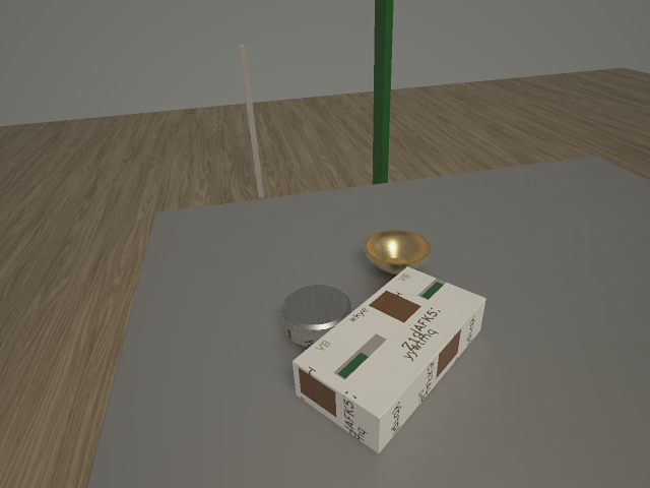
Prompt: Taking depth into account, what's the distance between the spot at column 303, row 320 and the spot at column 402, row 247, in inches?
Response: 9.1

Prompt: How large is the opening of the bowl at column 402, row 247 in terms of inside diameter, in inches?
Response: 3.4

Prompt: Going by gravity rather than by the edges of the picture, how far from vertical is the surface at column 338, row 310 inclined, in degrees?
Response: 89

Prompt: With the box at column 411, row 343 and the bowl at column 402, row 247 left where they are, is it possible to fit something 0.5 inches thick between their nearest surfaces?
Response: Yep.

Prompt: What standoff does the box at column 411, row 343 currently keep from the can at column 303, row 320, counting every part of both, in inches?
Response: 0.5

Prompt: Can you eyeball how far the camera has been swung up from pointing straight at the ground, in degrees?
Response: 59

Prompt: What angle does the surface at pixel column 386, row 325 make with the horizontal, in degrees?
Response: 0

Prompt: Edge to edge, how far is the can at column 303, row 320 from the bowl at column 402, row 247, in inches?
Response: 3.0

